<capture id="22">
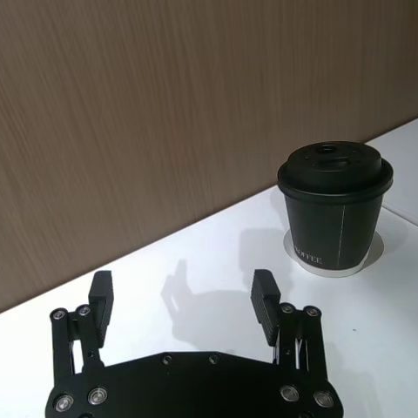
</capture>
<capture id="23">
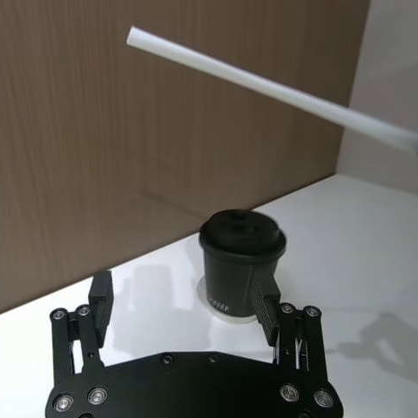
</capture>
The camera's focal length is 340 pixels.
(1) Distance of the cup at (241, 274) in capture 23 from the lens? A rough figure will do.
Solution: 321 millimetres.
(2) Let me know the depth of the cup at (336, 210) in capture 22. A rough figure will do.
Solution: 264 millimetres.
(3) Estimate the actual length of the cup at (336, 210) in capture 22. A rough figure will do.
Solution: 114 millimetres.
